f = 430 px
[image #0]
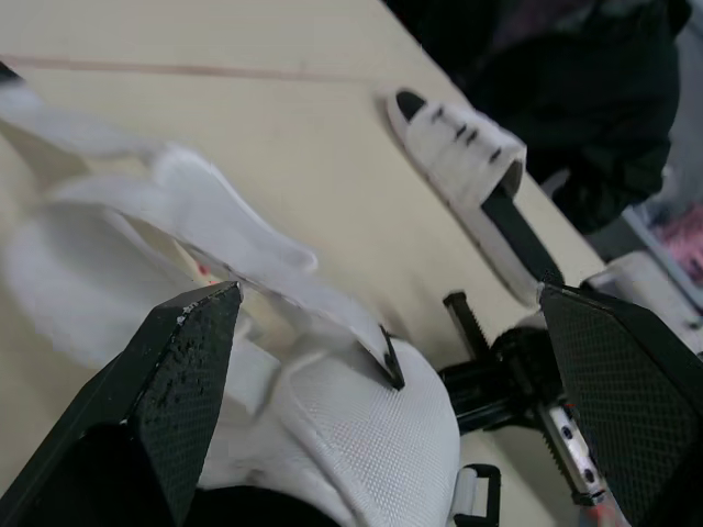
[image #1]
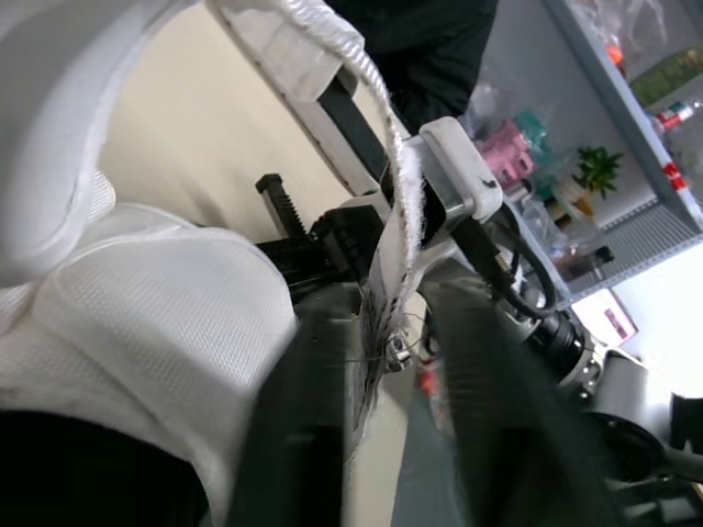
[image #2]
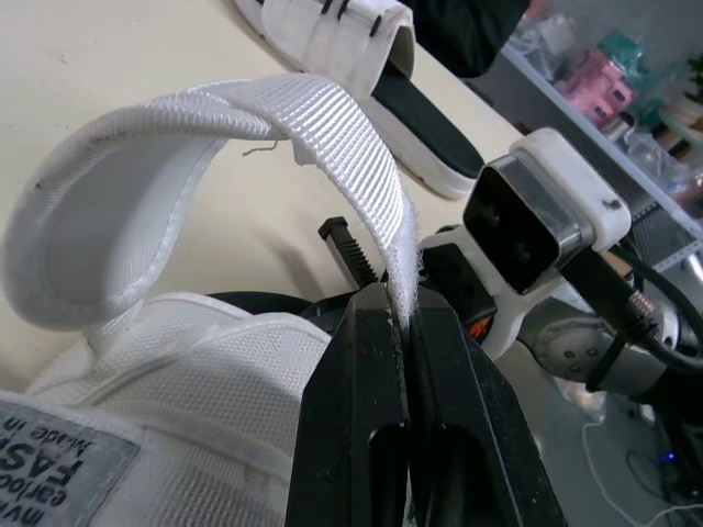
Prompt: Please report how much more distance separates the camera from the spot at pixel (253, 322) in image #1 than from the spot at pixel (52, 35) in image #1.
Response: Subtracting the depth of the spot at pixel (52, 35) in image #1 from that of the spot at pixel (253, 322) in image #1 gives 69 mm.

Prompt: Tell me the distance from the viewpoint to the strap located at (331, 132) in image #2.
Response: The depth of the strap located at (331, 132) in image #2 is 74 mm.

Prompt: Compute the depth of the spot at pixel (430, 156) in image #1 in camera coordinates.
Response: Seen from the camera, the spot at pixel (430, 156) in image #1 lies at a depth of 184 mm.

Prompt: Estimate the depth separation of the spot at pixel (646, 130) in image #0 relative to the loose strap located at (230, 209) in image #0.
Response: With the loose strap located at (230, 209) in image #0 set to zero depth, the spot at pixel (646, 130) in image #0 sits at 632 mm.

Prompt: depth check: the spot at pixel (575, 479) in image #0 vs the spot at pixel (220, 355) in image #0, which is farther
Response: For the spot at pixel (575, 479) in image #0 versus the spot at pixel (220, 355) in image #0, the deeper object is the spot at pixel (575, 479) in image #0.

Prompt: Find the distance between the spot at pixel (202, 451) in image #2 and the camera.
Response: Measured from the camera, the spot at pixel (202, 451) in image #2 is 93 mm away.

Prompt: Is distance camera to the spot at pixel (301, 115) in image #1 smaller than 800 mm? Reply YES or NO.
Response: YES

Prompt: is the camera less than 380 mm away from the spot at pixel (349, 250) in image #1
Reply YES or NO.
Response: YES

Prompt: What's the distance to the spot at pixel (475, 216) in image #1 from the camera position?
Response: In camera coordinates, the spot at pixel (475, 216) in image #1 has a depth of 182 mm.

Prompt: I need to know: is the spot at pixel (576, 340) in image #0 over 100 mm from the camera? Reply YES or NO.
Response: NO

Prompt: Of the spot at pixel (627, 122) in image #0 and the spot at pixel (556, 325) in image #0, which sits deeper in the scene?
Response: Of the spot at pixel (627, 122) in image #0 and the spot at pixel (556, 325) in image #0, the one sitting further away is the spot at pixel (627, 122) in image #0.

